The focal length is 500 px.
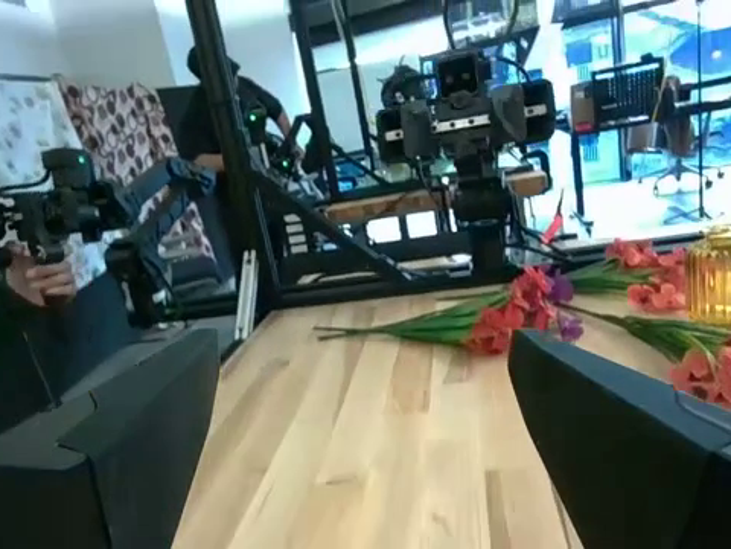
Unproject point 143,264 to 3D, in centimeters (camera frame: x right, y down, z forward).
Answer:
(-38.6, -1.7, 83.4)

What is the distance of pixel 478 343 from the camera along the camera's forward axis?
1.787ft

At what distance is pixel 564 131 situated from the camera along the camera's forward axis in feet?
14.216

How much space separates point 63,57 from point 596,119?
409.6 centimetres

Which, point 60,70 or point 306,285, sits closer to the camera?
point 306,285

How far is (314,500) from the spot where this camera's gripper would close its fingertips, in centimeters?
30.8

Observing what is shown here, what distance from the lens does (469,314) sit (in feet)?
1.992

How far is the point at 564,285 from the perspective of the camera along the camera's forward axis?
62.0cm

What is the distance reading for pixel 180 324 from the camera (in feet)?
2.871

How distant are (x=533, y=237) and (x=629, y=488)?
737 millimetres

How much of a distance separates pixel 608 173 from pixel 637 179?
231mm

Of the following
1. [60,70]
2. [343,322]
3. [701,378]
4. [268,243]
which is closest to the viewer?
[701,378]

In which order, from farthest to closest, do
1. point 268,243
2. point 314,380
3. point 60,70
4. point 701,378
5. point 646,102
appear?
1. point 646,102
2. point 60,70
3. point 268,243
4. point 314,380
5. point 701,378

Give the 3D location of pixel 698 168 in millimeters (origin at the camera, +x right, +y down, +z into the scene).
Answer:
(2693, -859, 4171)

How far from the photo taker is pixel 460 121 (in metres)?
0.546

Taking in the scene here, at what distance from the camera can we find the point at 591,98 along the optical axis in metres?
3.910

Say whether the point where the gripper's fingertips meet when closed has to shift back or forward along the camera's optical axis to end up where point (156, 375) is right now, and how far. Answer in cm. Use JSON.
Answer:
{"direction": "back", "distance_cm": 3.2}

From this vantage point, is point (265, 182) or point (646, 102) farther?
point (646, 102)

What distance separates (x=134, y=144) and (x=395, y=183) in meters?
2.466

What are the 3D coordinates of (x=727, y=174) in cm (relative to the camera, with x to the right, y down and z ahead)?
(289.6, -80.1, 414.0)

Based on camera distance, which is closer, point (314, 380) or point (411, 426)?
point (411, 426)

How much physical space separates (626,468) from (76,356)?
3.491m

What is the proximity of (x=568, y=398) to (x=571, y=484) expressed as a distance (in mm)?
15

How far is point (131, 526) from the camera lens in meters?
0.067

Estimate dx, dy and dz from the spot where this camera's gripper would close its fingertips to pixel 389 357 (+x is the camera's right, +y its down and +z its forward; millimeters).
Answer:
(24, 79, 474)

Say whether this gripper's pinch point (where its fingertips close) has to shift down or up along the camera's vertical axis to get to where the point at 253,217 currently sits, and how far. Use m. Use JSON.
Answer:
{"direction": "up", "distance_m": 0.110}

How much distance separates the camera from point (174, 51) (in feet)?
11.744
